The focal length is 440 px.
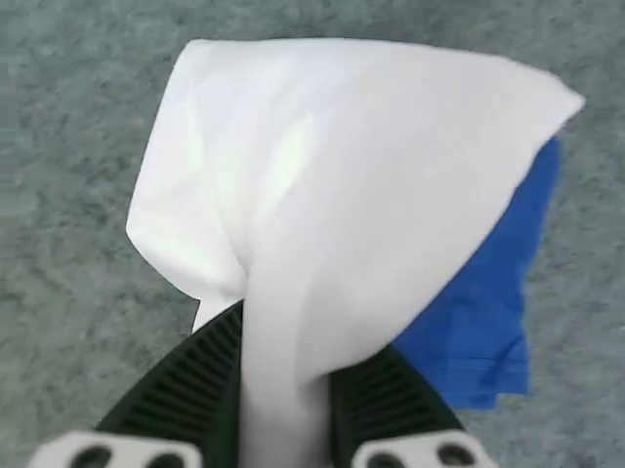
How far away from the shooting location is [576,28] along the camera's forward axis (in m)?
0.293

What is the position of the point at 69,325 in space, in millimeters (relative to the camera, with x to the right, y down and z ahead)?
(-138, 50, 242)

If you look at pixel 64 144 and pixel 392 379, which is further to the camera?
pixel 64 144

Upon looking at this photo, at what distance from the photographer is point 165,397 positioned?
0.284ft

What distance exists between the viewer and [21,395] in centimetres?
23.7

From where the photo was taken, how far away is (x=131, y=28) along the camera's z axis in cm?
25.5

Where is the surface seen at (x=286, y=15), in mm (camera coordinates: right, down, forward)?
(-21, -133, 267)

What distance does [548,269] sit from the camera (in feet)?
0.931

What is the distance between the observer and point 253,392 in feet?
0.341

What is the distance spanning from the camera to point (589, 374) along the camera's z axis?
0.286m

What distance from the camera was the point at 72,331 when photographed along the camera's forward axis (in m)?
0.242

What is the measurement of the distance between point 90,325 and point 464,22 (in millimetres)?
290

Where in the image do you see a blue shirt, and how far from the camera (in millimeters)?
(488, 323), 275 millimeters

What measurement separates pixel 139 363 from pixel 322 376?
17.7 cm

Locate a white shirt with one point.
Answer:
(342, 166)

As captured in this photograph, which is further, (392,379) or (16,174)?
(16,174)

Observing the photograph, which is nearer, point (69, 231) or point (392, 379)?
point (392, 379)

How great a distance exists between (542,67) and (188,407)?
0.301 metres

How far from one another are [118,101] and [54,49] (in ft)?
0.151
